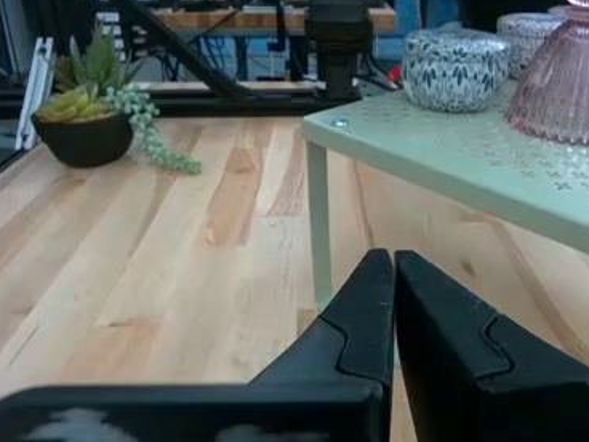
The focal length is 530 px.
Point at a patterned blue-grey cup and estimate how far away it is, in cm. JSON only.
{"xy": [453, 58], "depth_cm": 28.2}
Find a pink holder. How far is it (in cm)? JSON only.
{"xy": [573, 101], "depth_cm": 25.4}
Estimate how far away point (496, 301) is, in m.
0.362
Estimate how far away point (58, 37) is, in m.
0.659
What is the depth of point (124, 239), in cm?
43.2
